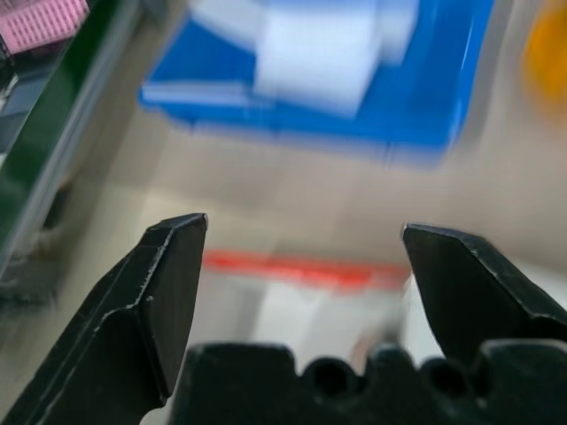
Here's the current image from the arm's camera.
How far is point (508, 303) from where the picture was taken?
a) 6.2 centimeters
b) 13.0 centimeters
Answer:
a
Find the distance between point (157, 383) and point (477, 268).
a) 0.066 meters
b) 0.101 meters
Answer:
a
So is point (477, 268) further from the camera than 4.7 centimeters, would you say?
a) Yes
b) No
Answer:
a
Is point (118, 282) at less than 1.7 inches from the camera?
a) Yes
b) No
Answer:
b
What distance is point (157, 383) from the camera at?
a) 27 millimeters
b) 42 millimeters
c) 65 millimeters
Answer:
c
